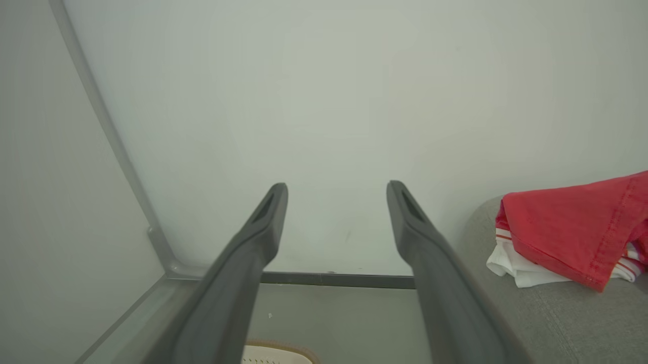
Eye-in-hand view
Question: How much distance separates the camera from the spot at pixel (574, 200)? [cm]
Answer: 26 centimeters

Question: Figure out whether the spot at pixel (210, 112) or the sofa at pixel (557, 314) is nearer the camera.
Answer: the sofa at pixel (557, 314)

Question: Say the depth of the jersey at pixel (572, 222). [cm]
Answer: 26 centimeters

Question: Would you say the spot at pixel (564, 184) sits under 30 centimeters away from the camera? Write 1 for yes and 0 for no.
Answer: 0

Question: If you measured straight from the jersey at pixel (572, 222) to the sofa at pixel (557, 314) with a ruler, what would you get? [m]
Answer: 0.10 meters

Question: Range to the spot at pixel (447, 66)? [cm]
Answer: 45 centimeters

